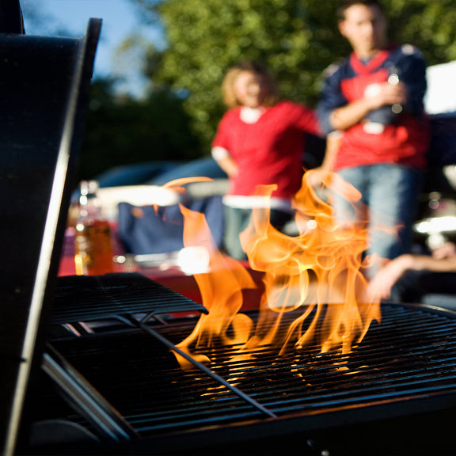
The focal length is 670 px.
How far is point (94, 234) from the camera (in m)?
2.467
